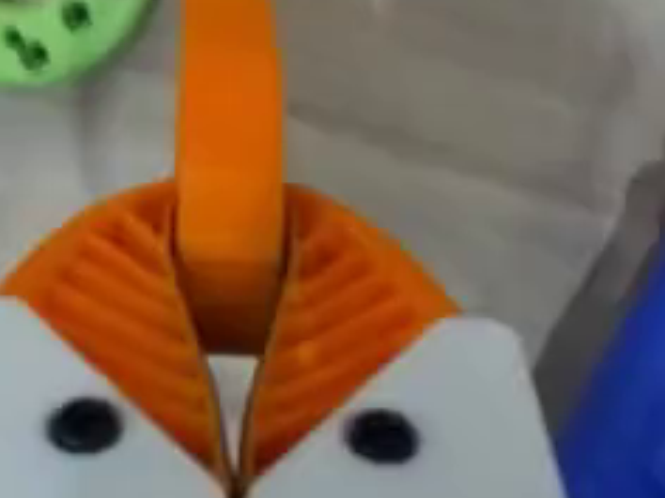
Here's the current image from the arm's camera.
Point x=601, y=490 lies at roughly 34cm from the camera.
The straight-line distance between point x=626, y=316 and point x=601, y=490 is 5cm.
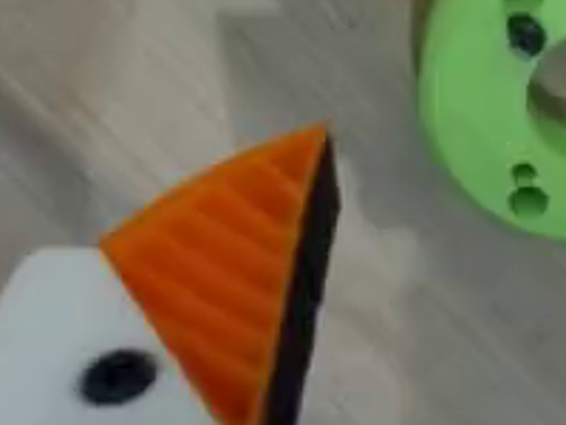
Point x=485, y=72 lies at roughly 24cm from the camera.
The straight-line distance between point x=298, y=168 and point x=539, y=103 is 9cm.
